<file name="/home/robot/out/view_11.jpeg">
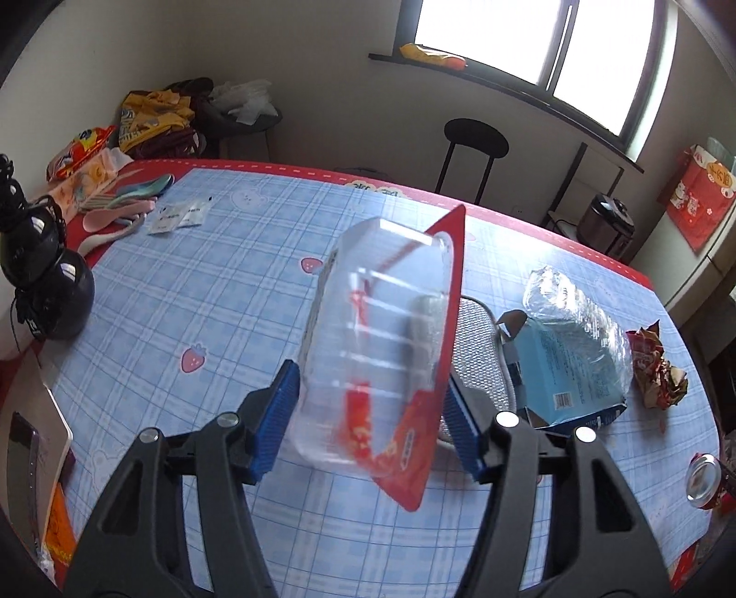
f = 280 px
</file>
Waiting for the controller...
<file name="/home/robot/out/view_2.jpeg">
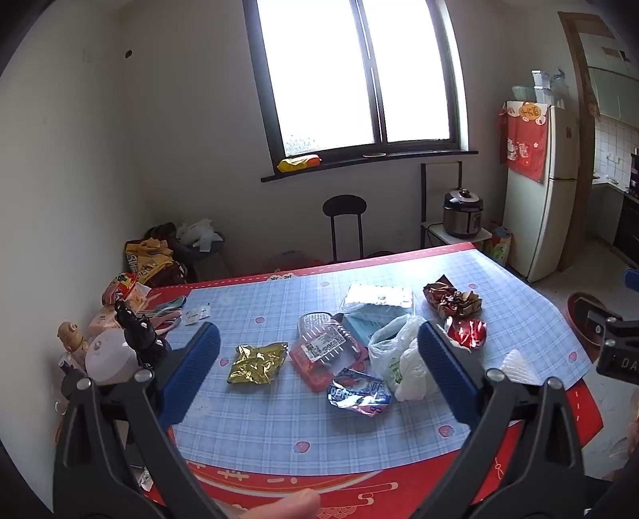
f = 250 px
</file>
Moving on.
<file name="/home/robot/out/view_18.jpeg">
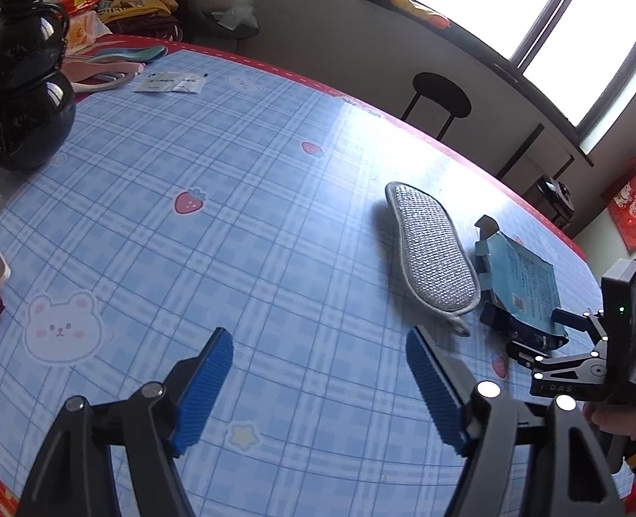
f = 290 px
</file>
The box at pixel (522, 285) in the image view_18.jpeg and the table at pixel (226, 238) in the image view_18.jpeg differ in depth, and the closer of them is the table.
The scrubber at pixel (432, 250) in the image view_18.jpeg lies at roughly 26 cm from the camera.
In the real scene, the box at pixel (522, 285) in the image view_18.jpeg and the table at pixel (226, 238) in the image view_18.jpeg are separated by 33 cm, point to point.
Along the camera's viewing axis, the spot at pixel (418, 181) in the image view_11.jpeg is 120 cm out.
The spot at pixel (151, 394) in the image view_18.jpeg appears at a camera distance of 7 cm.
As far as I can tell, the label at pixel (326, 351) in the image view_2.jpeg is 47 cm from the camera.
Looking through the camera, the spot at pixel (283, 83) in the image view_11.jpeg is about 85 cm away.
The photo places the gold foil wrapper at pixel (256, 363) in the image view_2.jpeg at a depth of 51 cm.
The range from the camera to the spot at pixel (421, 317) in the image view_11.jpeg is 11 cm.
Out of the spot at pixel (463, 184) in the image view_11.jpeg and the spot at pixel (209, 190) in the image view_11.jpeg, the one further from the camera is the spot at pixel (463, 184) in the image view_11.jpeg.
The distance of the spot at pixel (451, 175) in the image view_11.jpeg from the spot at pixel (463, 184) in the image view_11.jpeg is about 8 cm.
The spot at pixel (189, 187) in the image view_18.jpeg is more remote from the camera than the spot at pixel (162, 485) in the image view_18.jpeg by 19 cm.
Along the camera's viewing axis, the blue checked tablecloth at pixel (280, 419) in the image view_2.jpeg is 40 cm out.
